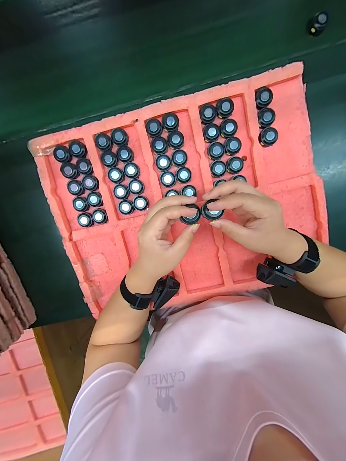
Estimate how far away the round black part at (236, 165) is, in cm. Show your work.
Edge pixels: (234, 156), (234, 174)
Actual size ~ 3.3 cm
Size in pixels = 174 - 156 = 18 px
Focal length ~ 160 px
Depth = focal length * actual size / size in pixels = 160 * 3.3 / 18 = 29.3 cm
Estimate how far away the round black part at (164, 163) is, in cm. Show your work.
Edge pixels: (163, 154), (163, 171)
Actual size ~ 3.1 cm
Size in pixels = 171 - 154 = 17 px
Depth = focal length * actual size / size in pixels = 160 * 3.1 / 17 = 29.2 cm
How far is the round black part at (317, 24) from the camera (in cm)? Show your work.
Edge pixels: (308, 33), (328, 14)
Actual size ~ 4.8 cm
Size in pixels = sqrt((328 - 308)**2 + (33 - 14)**2) = 28 px
Depth = focal length * actual size / size in pixels = 160 * 4.8 / 28 = 27.4 cm
